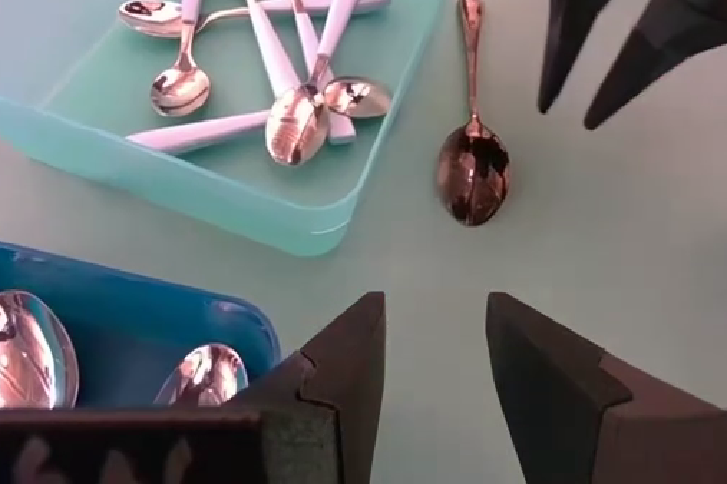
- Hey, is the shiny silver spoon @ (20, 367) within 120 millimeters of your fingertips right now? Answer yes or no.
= no
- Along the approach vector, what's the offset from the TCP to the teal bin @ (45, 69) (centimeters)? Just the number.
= 15.9
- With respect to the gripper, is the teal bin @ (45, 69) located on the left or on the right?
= left
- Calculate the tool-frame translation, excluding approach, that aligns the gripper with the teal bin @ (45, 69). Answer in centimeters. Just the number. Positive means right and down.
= -19.5, -5.3
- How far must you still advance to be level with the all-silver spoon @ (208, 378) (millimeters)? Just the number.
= 42
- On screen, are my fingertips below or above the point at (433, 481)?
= above
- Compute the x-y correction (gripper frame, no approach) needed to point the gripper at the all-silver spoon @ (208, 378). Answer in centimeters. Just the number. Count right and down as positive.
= -7.8, 5.2
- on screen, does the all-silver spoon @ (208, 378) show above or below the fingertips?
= below
